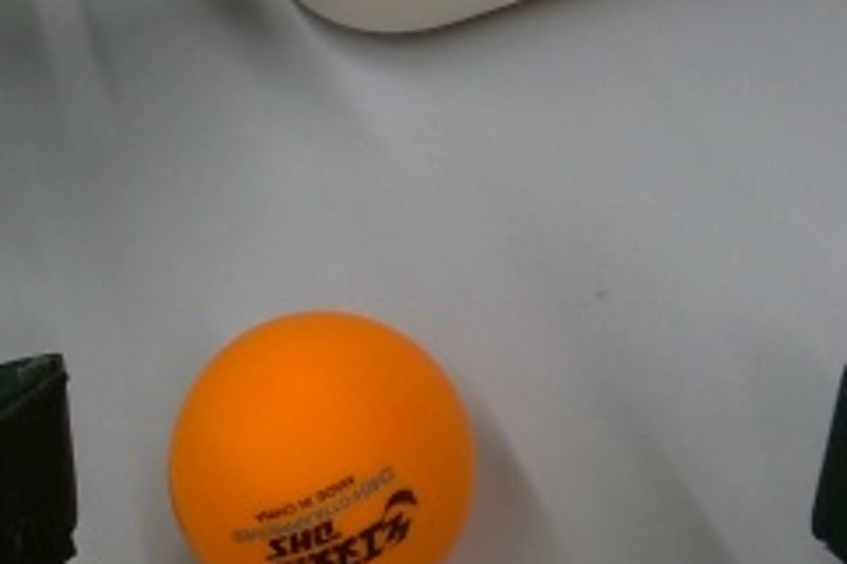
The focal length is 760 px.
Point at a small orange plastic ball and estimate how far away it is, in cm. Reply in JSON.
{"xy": [320, 467], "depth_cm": 8.4}
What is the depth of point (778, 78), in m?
0.161
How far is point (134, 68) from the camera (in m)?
0.178
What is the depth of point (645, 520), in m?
0.116
